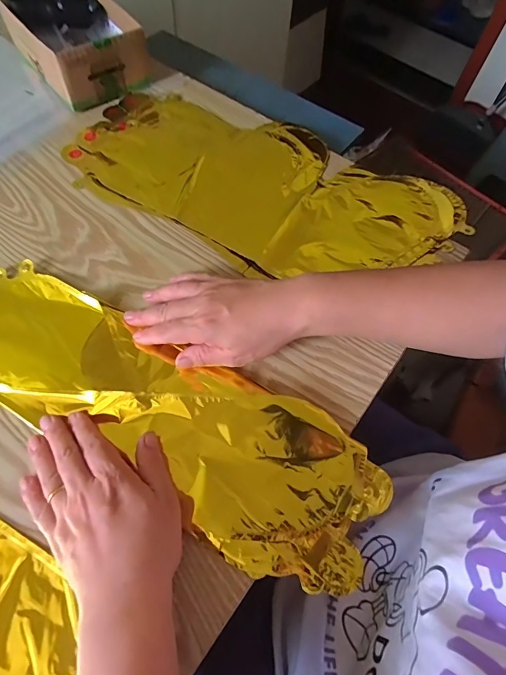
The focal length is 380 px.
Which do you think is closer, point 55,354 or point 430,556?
point 430,556

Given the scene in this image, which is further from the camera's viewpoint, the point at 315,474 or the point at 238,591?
the point at 315,474

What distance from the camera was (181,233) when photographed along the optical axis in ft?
1.393

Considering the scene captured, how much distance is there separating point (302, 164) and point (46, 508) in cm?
46.1

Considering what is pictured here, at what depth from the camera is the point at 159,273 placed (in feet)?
1.297

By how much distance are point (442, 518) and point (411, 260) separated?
27.0cm

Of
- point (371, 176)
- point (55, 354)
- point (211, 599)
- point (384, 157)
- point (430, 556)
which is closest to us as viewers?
point (430, 556)

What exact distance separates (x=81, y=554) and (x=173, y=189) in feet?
1.245

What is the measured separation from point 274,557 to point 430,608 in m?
0.107

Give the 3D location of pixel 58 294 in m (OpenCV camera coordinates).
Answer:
(-0.194, -0.043, 0.376)

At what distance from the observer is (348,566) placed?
277 millimetres

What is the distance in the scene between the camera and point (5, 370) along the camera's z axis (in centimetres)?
34.0

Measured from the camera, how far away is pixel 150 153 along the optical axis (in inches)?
19.05

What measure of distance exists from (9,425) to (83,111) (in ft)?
1.419

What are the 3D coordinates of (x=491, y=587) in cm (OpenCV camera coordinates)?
(12.7, 13.4, 20.2)

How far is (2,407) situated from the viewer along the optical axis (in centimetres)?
32.6

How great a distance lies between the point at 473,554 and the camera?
215mm

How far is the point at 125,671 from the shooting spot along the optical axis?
20.1 centimetres

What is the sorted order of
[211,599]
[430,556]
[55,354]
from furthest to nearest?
[55,354] → [211,599] → [430,556]

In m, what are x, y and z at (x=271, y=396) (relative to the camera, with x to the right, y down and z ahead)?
(0.016, 0.051, 0.327)

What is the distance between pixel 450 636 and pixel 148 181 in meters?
0.489

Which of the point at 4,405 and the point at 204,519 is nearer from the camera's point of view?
the point at 204,519

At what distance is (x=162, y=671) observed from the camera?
0.210m
